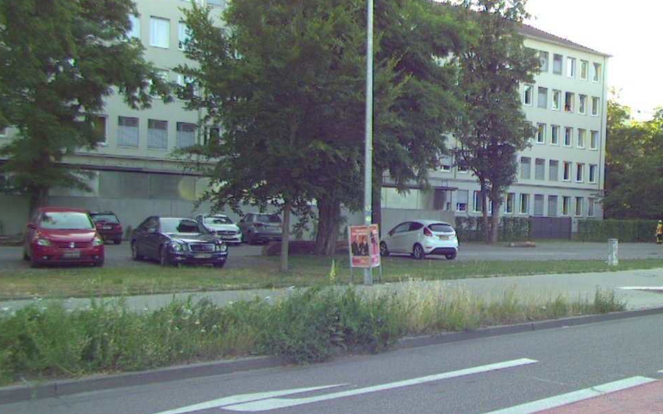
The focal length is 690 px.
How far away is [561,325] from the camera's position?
410 inches

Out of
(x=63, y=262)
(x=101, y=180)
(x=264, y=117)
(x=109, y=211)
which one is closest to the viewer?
(x=264, y=117)

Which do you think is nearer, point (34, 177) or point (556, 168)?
point (34, 177)

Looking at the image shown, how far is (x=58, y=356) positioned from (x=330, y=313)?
306 cm

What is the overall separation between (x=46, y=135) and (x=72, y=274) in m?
17.5

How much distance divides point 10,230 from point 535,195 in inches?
1707

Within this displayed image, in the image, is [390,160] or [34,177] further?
[34,177]

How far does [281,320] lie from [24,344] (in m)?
2.68

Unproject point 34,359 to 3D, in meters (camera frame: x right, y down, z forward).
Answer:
(-2.84, 1.43, 7.01)

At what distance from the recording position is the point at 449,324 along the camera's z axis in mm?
9591

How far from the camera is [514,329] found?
33.0 feet

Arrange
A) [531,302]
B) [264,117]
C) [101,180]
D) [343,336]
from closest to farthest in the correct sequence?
[343,336]
[531,302]
[264,117]
[101,180]

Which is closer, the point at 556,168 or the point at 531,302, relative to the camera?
the point at 531,302

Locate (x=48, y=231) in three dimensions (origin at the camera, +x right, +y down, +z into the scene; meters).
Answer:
(-7.41, 0.63, 19.30)

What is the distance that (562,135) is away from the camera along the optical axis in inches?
2472

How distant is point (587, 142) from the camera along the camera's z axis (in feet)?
211

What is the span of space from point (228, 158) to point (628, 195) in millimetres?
49305

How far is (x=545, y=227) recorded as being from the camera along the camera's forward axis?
164ft

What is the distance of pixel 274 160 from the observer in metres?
16.1

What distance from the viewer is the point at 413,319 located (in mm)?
9409

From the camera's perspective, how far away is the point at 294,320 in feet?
27.1

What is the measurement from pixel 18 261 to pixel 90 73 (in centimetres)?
1260

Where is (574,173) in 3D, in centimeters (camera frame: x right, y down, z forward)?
(2330, -317, 6364)
